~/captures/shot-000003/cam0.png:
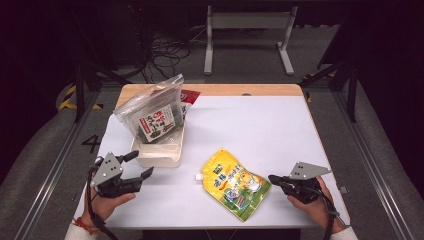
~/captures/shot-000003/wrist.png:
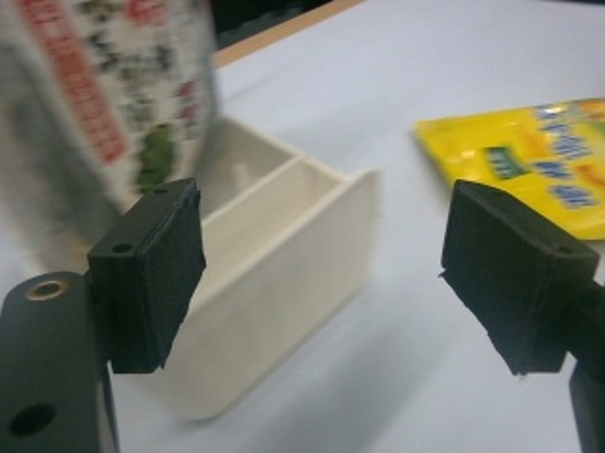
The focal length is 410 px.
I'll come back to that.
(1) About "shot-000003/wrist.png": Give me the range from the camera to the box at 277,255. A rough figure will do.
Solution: about 15 cm
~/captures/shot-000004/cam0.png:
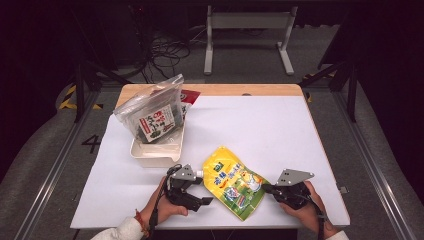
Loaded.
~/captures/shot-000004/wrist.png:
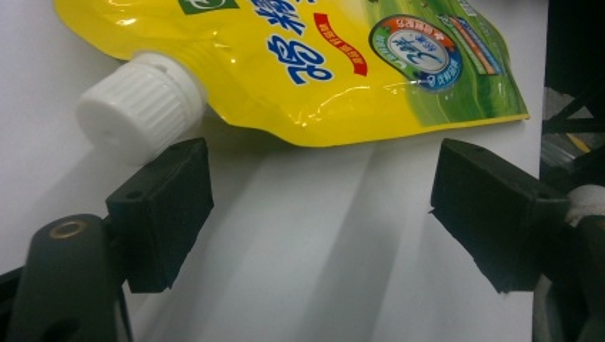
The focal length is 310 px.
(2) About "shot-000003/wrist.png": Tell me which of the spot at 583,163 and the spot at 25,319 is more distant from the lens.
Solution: the spot at 583,163
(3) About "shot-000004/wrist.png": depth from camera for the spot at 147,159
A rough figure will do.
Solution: about 8 cm
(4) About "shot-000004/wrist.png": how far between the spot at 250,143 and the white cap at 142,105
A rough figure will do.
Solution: about 4 cm
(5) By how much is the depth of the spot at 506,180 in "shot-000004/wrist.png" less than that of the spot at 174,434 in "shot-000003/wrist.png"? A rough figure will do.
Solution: 11 cm
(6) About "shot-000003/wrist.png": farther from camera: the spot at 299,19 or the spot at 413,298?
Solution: the spot at 299,19
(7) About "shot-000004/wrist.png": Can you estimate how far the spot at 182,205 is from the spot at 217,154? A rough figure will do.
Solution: about 4 cm
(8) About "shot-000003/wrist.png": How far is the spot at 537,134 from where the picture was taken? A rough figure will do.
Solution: about 29 cm
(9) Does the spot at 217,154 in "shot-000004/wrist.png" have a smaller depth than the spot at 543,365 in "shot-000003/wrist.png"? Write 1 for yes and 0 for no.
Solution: 0
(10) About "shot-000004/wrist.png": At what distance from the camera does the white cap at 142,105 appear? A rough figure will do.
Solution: about 8 cm
